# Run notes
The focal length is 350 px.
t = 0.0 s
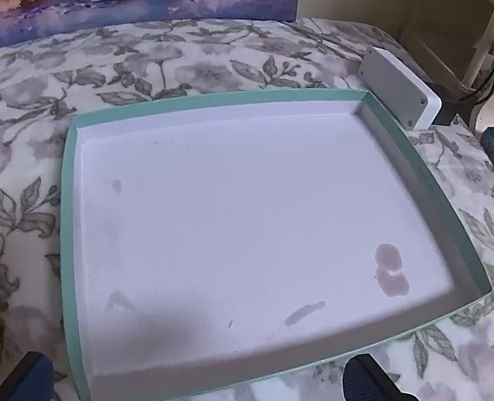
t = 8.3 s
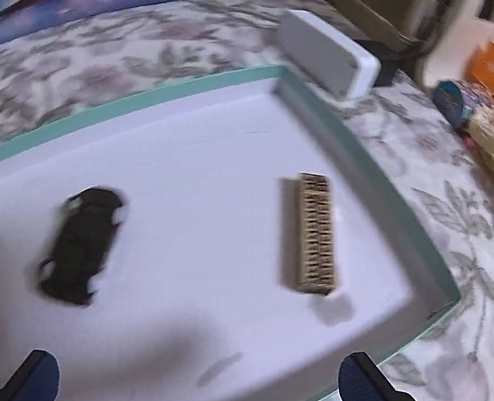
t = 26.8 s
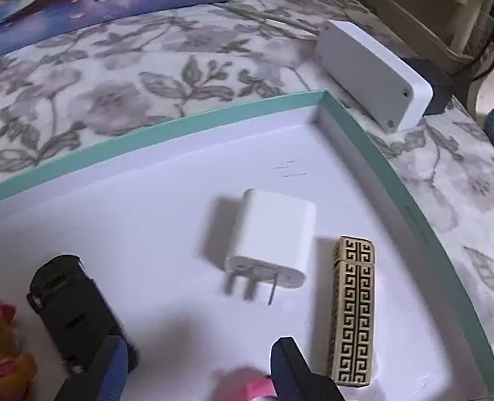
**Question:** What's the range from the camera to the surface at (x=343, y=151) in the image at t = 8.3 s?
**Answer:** Around 25.9 cm.

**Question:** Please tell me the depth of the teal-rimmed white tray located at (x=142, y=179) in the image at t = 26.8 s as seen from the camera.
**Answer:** Around 22.1 cm.

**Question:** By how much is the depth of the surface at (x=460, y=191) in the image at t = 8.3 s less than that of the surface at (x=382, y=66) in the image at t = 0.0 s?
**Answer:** 10.0 cm.

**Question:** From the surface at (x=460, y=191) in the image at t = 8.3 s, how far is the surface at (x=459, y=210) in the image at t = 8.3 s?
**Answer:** Around 2.4 cm.

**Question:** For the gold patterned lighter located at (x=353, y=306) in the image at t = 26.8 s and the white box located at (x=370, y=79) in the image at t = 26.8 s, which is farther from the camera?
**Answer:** The white box.

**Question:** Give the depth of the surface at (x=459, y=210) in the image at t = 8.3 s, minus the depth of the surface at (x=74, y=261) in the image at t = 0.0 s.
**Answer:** 5.5 cm.

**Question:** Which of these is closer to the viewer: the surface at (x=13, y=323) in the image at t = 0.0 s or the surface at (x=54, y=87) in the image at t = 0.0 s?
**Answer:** The surface at (x=13, y=323) in the image at t = 0.0 s.

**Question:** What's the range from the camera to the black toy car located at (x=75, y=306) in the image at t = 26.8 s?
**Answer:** Around 14.6 cm.

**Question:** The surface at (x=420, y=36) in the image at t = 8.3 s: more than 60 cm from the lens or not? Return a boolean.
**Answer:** False

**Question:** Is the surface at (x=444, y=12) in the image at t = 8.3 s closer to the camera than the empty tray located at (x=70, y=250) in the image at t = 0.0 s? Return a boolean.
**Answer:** False

